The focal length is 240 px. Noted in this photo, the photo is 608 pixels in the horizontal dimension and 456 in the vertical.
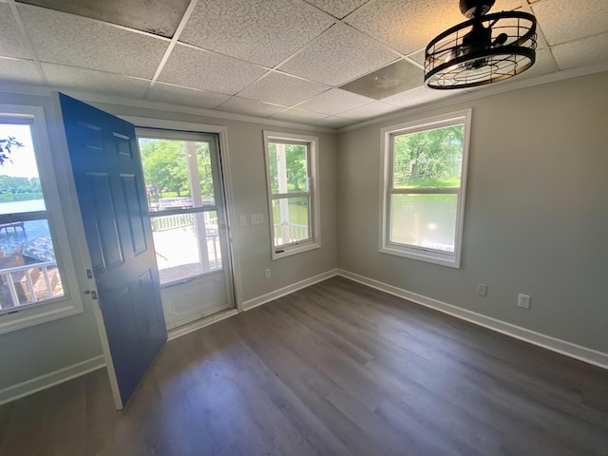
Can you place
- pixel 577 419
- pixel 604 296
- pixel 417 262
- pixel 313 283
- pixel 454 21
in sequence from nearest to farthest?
pixel 454 21 → pixel 577 419 → pixel 604 296 → pixel 417 262 → pixel 313 283

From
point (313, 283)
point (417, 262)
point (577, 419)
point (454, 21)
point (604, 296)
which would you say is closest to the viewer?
point (454, 21)

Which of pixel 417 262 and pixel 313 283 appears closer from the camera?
pixel 417 262

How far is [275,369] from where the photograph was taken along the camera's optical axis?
2.00 metres

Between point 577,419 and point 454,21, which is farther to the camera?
point 577,419

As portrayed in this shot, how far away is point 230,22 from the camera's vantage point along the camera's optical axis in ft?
3.70

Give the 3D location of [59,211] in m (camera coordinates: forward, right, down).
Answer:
(1.85, -1.90, -0.13)

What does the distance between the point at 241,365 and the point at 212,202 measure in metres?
1.69

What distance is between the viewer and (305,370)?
1978 millimetres

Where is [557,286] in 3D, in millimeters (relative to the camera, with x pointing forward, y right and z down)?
(2014, 2141, 494)

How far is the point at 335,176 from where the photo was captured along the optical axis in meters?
3.75

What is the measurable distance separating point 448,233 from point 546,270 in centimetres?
84

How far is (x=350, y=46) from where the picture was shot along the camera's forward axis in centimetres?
138

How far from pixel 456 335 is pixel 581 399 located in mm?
820

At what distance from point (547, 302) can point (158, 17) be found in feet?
11.0

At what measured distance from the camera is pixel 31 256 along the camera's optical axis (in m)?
1.83

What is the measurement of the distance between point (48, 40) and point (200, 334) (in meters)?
2.45

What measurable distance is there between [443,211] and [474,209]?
0.34 meters

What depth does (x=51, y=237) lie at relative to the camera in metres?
1.86

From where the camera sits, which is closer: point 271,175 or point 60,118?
point 60,118

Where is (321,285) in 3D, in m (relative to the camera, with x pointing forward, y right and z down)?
(3.60, 0.27, 0.87)

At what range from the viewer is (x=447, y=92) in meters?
2.22

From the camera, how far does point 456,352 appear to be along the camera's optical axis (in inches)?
82.4
